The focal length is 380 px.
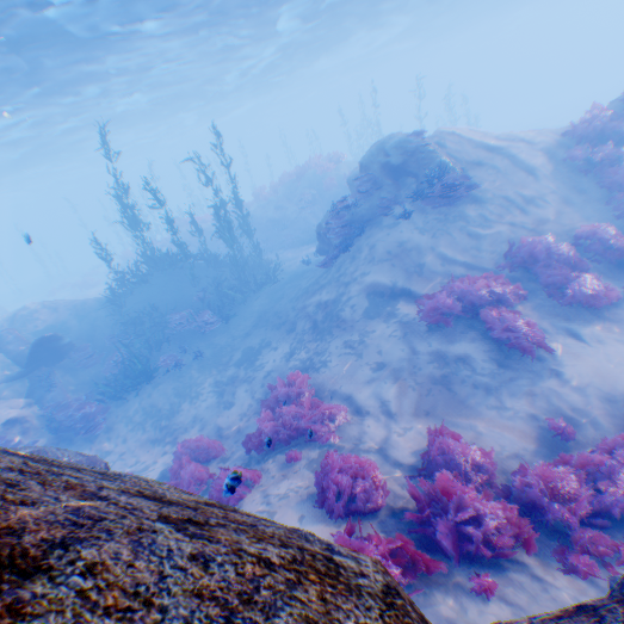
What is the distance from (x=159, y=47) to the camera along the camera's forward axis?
73.9 ft

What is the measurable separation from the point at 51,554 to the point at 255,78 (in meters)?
45.4

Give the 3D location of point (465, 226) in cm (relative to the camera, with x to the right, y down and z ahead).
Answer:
(475, -262, 1221)

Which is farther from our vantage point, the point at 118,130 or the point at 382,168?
the point at 118,130

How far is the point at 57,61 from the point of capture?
64.4ft

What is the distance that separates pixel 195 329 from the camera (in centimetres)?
1723

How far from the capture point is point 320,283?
1429cm

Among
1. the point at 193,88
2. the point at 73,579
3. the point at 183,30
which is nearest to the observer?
the point at 73,579

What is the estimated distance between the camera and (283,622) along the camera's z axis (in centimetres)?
103

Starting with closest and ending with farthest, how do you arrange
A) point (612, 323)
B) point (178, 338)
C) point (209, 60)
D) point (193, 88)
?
1. point (612, 323)
2. point (178, 338)
3. point (209, 60)
4. point (193, 88)

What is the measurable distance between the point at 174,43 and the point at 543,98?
256 ft

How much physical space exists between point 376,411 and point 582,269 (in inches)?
262

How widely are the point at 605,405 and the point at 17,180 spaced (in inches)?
2494

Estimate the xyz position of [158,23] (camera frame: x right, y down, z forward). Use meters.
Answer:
(-7.57, -14.02, 19.48)

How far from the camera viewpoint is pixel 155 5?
17659mm

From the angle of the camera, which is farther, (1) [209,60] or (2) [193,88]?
(2) [193,88]

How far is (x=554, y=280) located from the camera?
9.94 meters

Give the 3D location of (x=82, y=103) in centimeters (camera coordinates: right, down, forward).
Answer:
(-1623, -1463, 2760)

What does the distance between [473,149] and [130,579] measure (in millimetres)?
15925

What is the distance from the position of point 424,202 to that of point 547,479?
9893 mm

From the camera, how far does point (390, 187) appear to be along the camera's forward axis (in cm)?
1426

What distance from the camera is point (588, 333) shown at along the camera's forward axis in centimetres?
874

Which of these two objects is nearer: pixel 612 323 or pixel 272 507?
pixel 272 507
